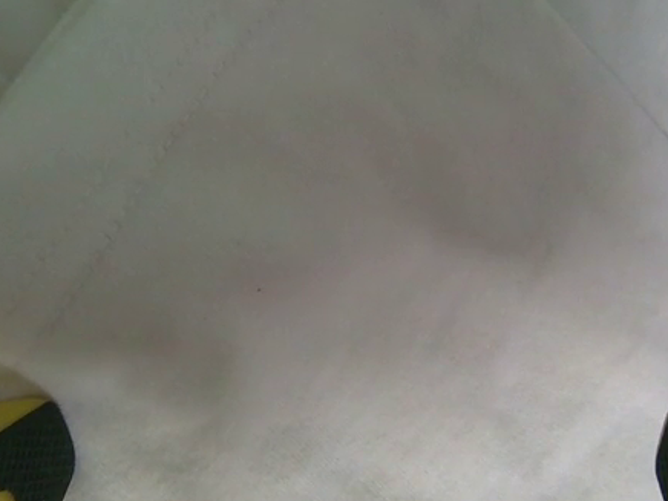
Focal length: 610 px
I'm trying to aim at the white cloth at (334, 222) — tell me the sideways and up/down shift.
A) left 0cm / down 2cm
B) left 0cm / up 2cm
B) left 0cm / up 2cm
